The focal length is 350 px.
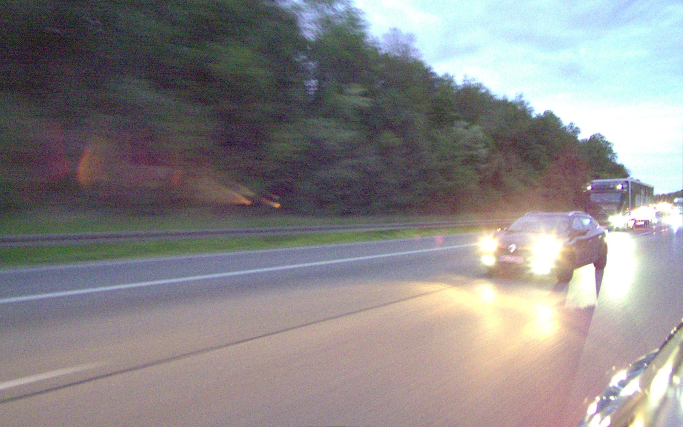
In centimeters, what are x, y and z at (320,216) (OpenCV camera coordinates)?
(-101, 41, 2172)

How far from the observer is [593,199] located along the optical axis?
1080 inches

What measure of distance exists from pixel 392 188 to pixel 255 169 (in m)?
15.6

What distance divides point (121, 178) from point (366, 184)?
64.3ft

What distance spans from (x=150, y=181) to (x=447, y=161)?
32.6m

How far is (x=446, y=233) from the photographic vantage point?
72.4 feet

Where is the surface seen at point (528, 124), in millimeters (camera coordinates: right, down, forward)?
(36860, -15834, 68148)

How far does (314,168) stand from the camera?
92.1 ft

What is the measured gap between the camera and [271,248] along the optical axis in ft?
45.4

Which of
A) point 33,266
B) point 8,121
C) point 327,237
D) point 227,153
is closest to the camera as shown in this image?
point 33,266

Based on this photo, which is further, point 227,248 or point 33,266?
point 227,248

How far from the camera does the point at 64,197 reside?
1831 cm

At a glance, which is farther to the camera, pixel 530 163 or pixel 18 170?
pixel 530 163

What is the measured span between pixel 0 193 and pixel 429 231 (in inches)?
844

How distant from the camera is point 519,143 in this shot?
71.8 metres

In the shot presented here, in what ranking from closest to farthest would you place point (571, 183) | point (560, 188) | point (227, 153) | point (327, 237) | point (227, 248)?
point (227, 248) < point (327, 237) < point (227, 153) < point (560, 188) < point (571, 183)

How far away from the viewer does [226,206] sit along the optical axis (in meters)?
21.9

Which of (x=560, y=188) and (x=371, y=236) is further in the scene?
(x=560, y=188)

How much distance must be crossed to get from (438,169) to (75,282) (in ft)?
132

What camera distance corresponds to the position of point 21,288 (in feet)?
21.9

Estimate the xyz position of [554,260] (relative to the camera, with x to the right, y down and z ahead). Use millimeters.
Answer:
(4481, 1016, 7290)

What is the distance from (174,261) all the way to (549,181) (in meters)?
69.7

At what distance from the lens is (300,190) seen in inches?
1059
